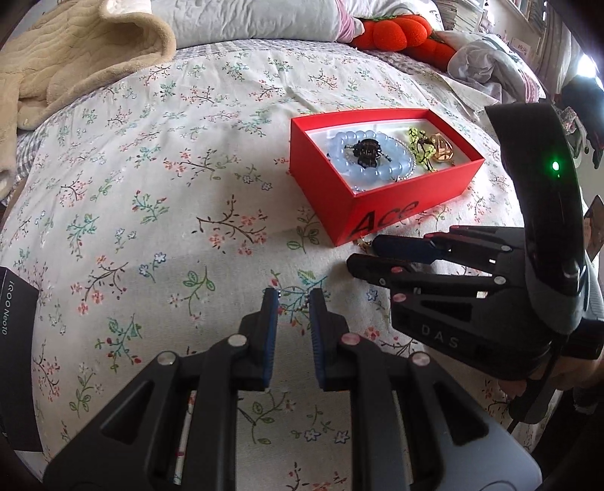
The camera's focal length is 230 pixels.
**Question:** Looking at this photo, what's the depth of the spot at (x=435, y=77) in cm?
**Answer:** about 41.3 cm

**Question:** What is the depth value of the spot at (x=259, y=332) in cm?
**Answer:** about 8.0 cm

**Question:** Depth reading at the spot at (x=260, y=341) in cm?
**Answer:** about 7.5 cm

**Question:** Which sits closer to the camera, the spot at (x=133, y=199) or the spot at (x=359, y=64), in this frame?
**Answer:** the spot at (x=133, y=199)

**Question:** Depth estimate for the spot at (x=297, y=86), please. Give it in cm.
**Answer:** about 34.3 cm

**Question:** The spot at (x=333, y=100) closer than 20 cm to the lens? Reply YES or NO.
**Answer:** NO

